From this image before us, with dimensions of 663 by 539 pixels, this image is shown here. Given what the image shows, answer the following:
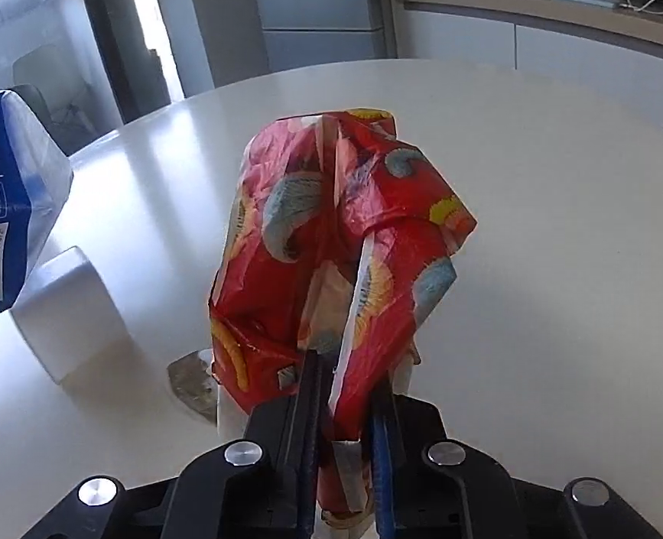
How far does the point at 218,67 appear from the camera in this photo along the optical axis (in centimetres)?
161.4

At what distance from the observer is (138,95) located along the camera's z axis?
6.269 feet

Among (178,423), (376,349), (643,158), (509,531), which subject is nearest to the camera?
(509,531)

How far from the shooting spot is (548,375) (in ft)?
0.68

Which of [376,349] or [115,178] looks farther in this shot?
[115,178]

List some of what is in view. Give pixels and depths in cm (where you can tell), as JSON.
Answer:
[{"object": "crumpled red patterned wrapper", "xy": [336, 241], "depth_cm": 12.0}, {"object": "clear crumpled wrapper", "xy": [191, 378]}, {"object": "table", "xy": [574, 264], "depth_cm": 25.8}, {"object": "white block", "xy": [69, 310], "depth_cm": 23.1}]

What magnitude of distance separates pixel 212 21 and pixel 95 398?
1617 millimetres

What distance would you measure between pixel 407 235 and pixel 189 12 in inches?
69.58

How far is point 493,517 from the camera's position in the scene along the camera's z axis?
59 millimetres

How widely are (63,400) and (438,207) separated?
0.25 metres

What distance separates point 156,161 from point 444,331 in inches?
14.70

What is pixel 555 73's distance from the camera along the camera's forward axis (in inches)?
35.92

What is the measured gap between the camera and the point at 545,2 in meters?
0.83

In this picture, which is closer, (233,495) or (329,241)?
(233,495)

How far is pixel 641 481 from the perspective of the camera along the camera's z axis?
0.503 ft

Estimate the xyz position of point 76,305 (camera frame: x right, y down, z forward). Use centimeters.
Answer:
(-14.2, 2.1, 23.4)

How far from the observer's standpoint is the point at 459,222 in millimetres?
106

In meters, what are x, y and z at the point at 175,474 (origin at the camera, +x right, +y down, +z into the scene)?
(-0.073, 0.096, 0.198)
